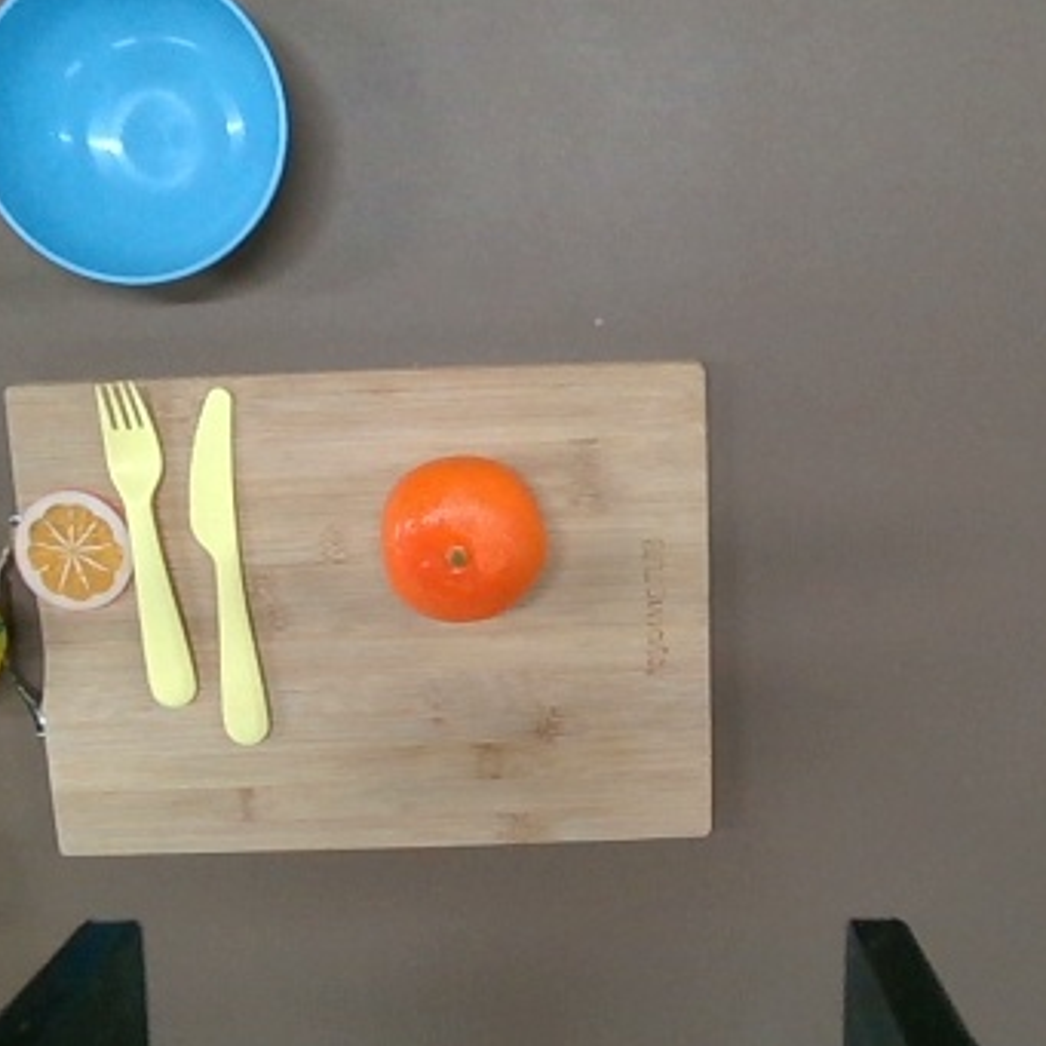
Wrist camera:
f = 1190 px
the wooden cutting board physical width	32.3 cm.
the orange near x=464, y=538 width across	7.2 cm.
estimated depth of the orange near x=464, y=538	51.3 cm.
